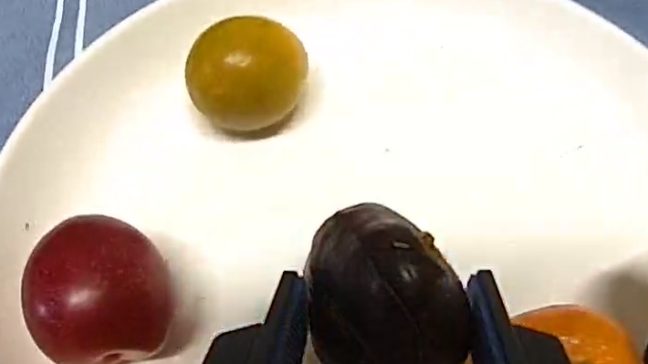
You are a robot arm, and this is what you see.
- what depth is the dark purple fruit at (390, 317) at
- around 10.0 cm
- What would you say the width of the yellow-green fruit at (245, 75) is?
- around 4.0 cm
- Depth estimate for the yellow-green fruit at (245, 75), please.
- around 16.9 cm
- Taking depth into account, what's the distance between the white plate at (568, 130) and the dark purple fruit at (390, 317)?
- around 12.9 cm
